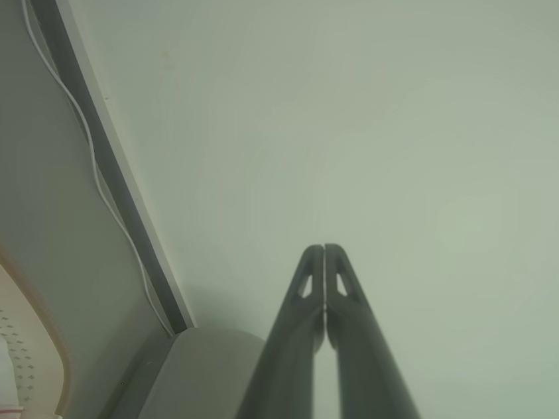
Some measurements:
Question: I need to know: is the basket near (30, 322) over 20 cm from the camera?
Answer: Yes.

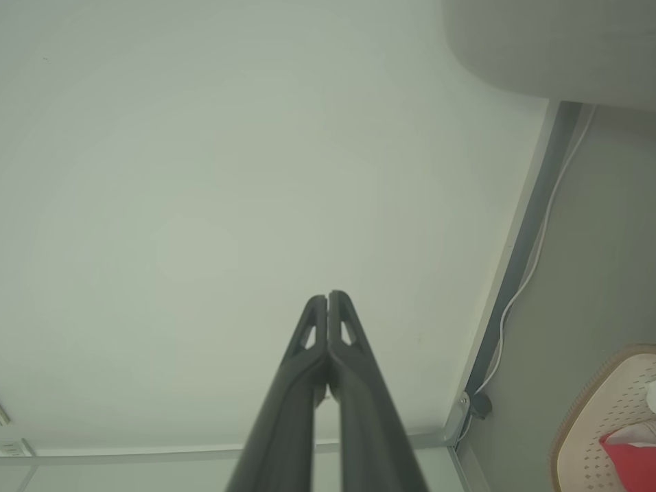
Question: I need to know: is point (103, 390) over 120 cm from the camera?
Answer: No.

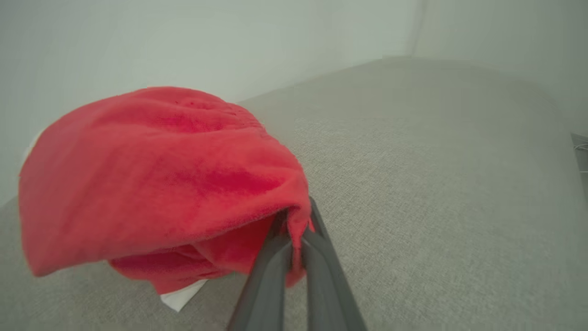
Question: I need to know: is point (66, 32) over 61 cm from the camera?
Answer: No.

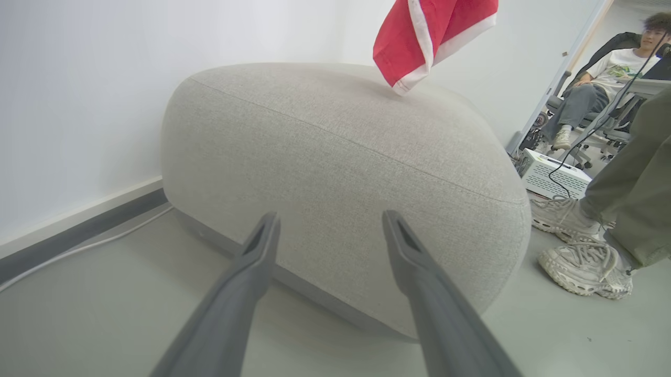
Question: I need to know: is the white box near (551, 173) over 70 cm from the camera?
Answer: Yes.

